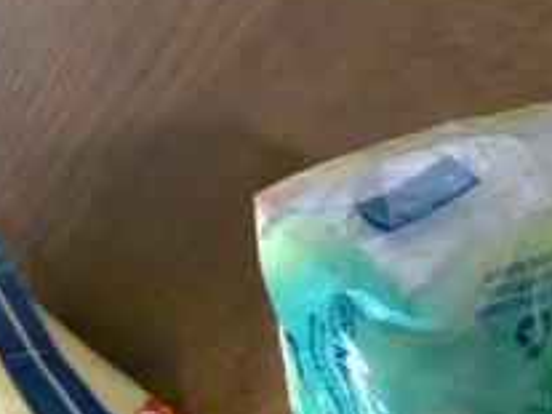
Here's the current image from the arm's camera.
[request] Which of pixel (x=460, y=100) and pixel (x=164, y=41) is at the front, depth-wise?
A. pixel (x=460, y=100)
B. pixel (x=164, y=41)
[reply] A
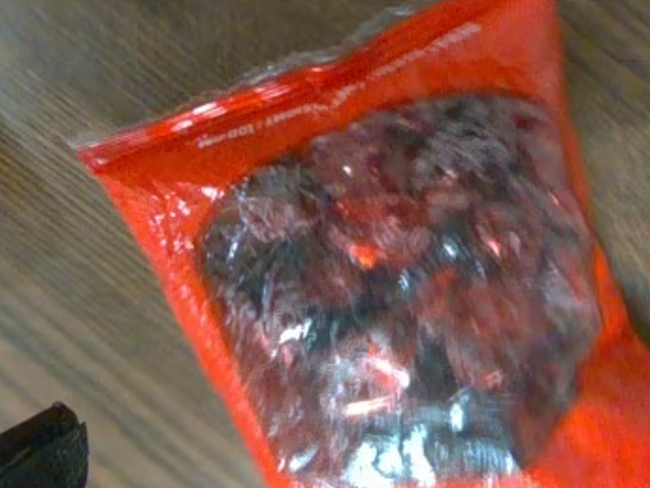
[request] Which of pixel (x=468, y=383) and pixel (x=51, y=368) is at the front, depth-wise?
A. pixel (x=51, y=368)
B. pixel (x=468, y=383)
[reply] B
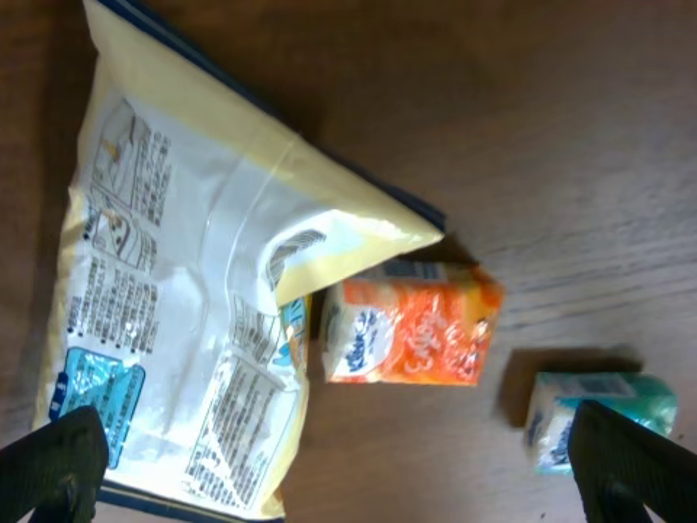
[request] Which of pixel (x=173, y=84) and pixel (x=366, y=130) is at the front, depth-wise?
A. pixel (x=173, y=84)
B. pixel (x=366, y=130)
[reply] A
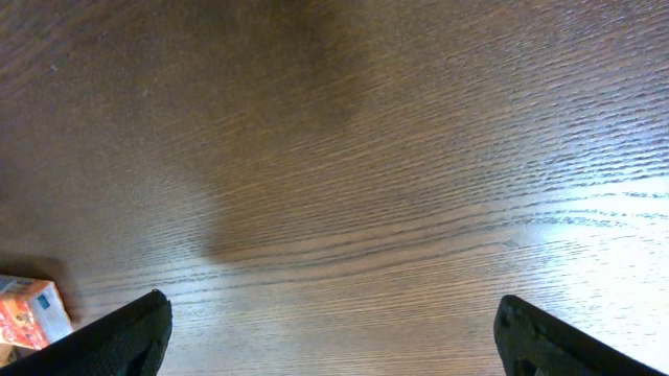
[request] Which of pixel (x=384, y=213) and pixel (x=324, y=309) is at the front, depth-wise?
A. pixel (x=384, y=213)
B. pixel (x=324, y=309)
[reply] A
